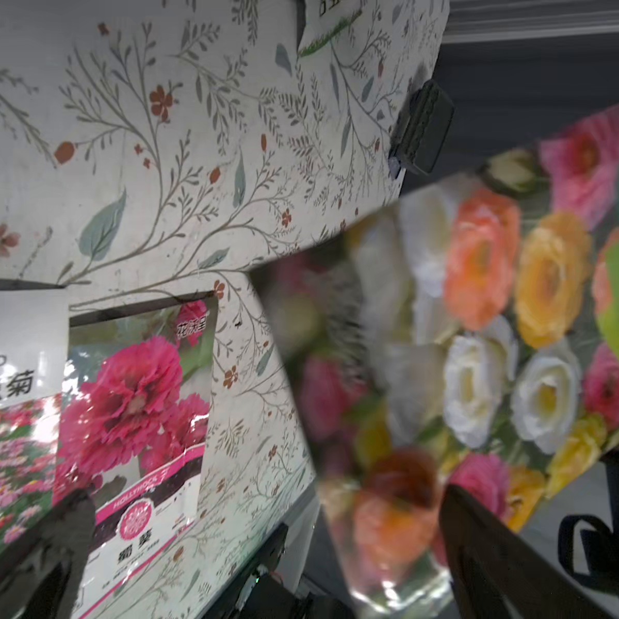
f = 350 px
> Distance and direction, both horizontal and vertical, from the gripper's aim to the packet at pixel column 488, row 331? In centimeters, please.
right 6.0; up 4.2
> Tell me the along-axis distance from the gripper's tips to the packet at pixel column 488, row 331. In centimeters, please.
1.7
